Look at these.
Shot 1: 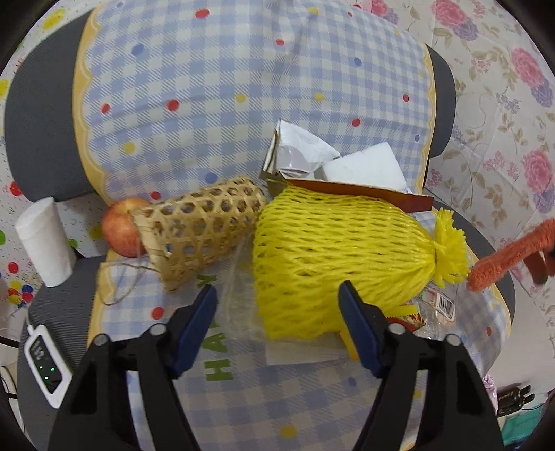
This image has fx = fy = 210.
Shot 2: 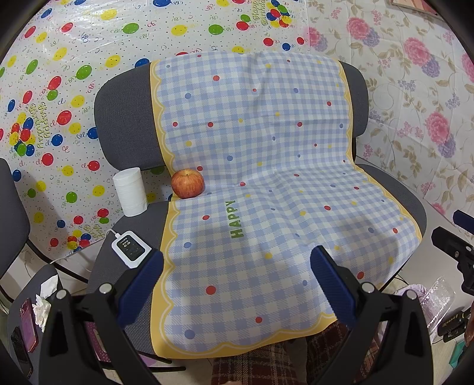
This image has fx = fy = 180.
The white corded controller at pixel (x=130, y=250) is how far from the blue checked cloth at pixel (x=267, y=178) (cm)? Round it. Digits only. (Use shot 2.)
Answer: 38
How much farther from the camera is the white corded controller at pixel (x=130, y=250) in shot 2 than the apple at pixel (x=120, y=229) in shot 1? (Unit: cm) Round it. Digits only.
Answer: 10
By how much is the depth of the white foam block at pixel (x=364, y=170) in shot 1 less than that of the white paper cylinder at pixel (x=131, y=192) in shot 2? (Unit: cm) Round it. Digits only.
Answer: 12
